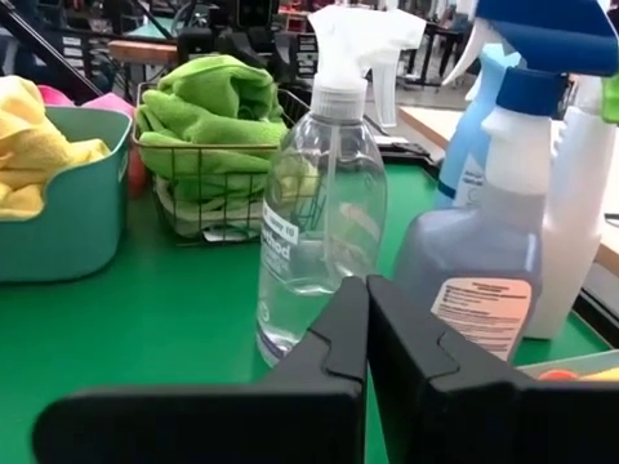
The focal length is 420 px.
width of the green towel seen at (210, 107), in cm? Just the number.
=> 14.0
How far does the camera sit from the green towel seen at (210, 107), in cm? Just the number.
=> 41.3
